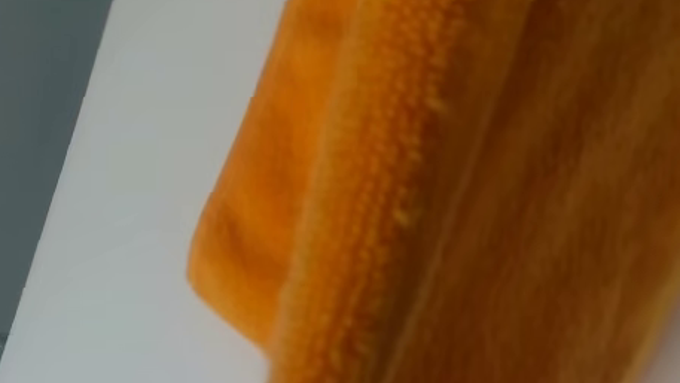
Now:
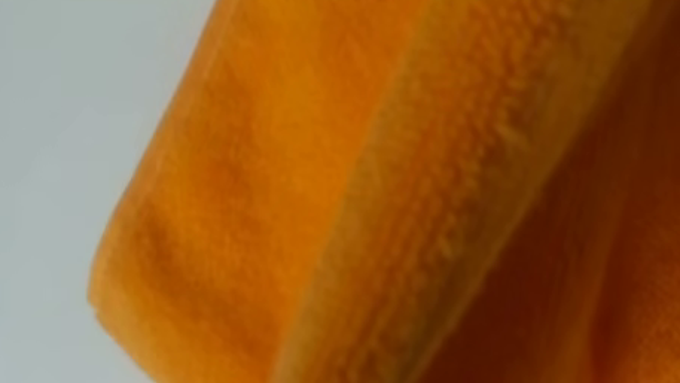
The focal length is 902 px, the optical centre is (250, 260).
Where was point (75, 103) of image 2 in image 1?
[172, 119]
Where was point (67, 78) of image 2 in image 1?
[166, 102]
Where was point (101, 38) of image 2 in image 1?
[190, 72]
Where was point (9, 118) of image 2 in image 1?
[125, 133]
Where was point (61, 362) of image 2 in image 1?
[165, 302]
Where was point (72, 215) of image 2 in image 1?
[171, 197]
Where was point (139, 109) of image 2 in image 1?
[217, 119]
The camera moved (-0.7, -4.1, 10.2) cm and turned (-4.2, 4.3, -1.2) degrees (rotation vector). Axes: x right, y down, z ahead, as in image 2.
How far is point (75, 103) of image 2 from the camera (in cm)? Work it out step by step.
Same point in image 1: (172, 119)
Lens distortion: small
With the camera's turn undone = (172, 119) rotated by (4.2, -4.3, 1.2) degrees = (105, 46)
Disparity in y = 46 - 103 = -57 px
Pixels from centre = 46 - 260 = -214 px
Depth = (focal length · move down - pixels from centre · move ahead) / disparity = (902 · (-4.1) - (-214) · 10.2) / (-57) = (-3698.2 - (-2182.8)) / (-57) = -1515.4 / (-57) = 26.6 cm
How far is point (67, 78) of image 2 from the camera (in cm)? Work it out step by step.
Same point in image 1: (166, 102)
Lens distortion: small
With the camera's turn undone = (166, 102) rotated by (4.2, -4.3, 1.2) degrees = (99, 28)
Disparity in y = 28 - 78 = -50 px
Pixels from centre = 28 - 260 = -232 px
Depth = (focal length · move down - pixels from centre · move ahead) / disparity = (902 · (-4.1) - (-232) · 10.2) / (-50) = (-3698.2 - (-2366.4)) / (-50) = -1331.8 / (-50) = 26.6 cm
